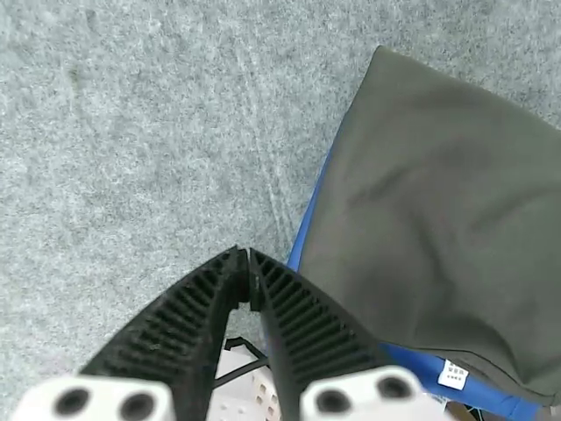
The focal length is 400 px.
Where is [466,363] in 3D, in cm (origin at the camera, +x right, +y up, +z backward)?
(10.0, -8.2, -20.8)

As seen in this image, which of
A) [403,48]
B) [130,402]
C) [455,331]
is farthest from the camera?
[403,48]

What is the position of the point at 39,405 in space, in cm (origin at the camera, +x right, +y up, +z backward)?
(-4.2, -3.6, -7.0)

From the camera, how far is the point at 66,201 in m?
0.250

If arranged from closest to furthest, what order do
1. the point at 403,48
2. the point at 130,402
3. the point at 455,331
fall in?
the point at 130,402 < the point at 455,331 < the point at 403,48

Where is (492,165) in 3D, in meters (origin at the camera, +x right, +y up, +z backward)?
(0.112, 0.021, -0.207)

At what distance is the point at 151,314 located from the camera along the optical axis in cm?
9.8

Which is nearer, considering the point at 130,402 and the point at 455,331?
the point at 130,402

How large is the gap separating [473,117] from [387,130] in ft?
0.146

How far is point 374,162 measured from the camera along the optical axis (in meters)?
0.209

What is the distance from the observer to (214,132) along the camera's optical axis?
24.3 centimetres

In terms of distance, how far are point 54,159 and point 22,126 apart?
2.6cm

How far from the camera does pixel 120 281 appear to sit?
0.853 feet

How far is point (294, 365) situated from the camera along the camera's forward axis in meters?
0.087

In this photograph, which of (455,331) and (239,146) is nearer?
(455,331)

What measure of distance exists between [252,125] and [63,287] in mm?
161

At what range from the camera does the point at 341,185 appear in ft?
0.689

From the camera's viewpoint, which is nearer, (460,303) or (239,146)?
(460,303)

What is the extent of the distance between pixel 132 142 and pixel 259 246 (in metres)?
0.101

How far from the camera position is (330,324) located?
0.099 m

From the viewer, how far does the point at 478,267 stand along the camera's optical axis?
0.682 ft

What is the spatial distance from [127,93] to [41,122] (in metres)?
0.055

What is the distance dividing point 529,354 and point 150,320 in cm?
20.1
